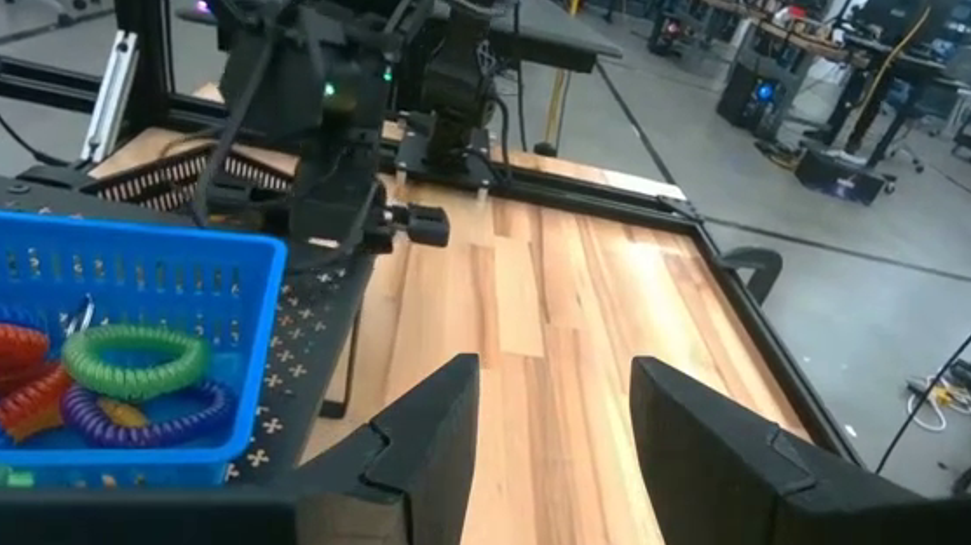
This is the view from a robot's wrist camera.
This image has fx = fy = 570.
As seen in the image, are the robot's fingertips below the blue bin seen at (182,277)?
Yes.
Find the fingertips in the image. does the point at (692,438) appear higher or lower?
In the image, the point at (692,438) appears lower than the fingertips.
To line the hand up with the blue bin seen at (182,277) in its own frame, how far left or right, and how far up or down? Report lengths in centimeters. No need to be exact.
Move 15 centimetres left and 3 centimetres down.
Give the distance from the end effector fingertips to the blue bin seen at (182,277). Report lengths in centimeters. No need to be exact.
About 19 centimetres straight-line.
